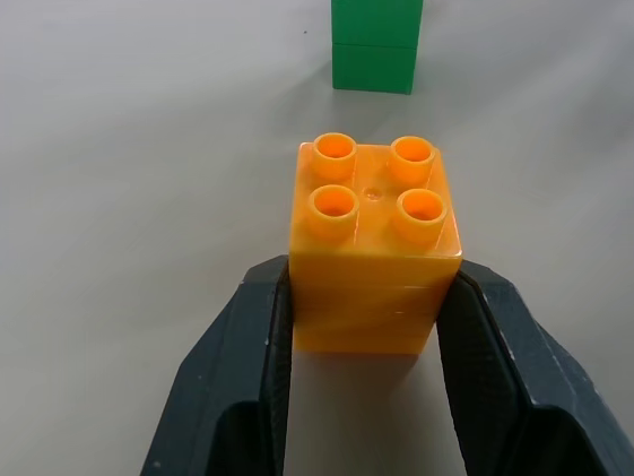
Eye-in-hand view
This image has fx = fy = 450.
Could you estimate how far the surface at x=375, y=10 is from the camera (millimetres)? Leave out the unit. 153
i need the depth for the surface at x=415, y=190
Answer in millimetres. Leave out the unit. 82
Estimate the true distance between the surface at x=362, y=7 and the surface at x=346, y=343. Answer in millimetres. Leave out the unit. 117
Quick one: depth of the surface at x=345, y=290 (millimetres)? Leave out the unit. 87
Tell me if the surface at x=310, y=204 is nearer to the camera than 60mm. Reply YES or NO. NO.
